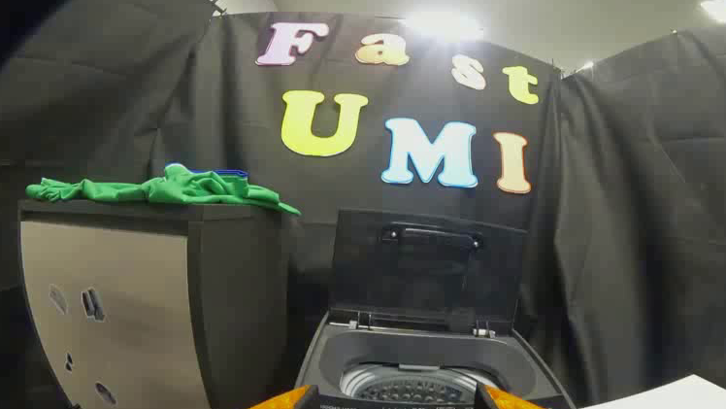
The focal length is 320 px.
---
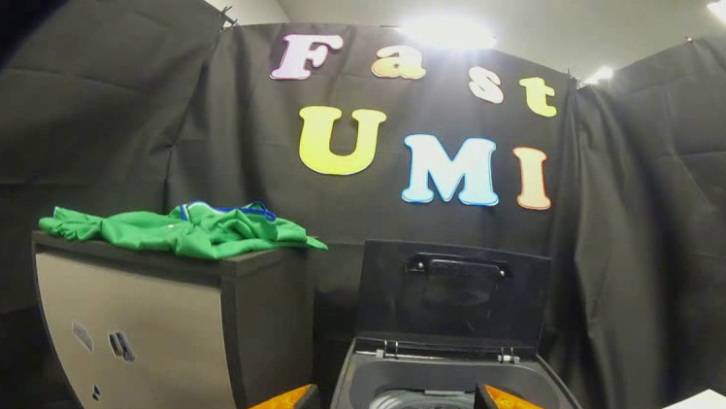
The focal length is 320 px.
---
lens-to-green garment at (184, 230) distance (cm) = 24
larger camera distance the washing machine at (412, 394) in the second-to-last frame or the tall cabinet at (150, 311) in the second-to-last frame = washing machine
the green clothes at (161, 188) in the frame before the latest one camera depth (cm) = 23
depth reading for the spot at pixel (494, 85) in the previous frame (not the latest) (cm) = 129
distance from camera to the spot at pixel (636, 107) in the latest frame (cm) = 89
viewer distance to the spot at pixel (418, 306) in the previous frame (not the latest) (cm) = 52
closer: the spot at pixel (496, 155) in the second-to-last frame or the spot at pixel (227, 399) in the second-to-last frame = spot at pixel (227, 399) in the second-to-last frame
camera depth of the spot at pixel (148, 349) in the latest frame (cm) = 24
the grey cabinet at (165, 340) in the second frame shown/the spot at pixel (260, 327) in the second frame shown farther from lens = spot at pixel (260, 327) in the second frame shown
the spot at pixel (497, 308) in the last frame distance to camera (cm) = 50
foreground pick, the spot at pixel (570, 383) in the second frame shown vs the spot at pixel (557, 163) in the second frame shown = spot at pixel (570, 383) in the second frame shown
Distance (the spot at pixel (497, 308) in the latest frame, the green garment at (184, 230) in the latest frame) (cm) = 50
